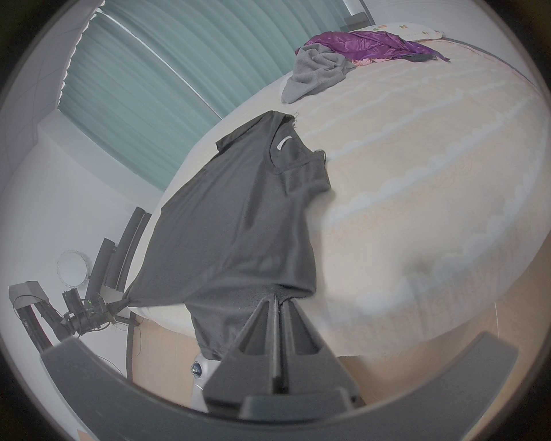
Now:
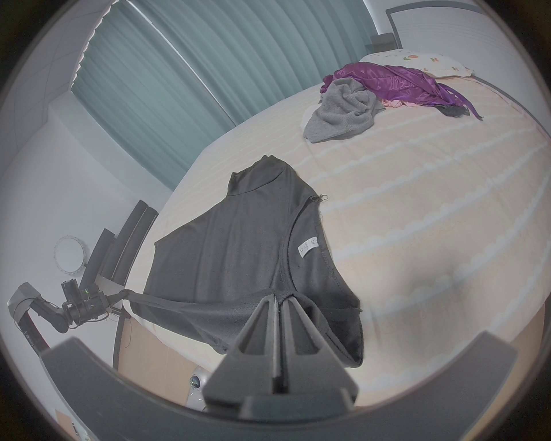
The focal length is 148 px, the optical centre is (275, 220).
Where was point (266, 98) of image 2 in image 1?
[248, 89]
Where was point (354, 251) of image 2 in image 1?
[333, 156]
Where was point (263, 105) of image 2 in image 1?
[246, 95]
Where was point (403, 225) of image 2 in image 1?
[378, 127]
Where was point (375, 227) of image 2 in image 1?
[351, 135]
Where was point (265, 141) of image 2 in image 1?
[248, 117]
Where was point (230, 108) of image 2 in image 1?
[215, 103]
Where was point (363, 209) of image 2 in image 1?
[337, 127]
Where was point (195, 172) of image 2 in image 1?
[186, 163]
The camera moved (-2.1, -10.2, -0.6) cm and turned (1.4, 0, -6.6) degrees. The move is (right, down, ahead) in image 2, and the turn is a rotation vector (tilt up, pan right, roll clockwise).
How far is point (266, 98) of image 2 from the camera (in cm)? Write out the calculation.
Match in image 1: (248, 89)
Lens distortion: too large to triangulate
Depth: about 118.5 cm
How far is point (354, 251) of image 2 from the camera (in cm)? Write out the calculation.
Match in image 1: (333, 156)
Lens distortion: too large to triangulate
Depth: about 16.9 cm
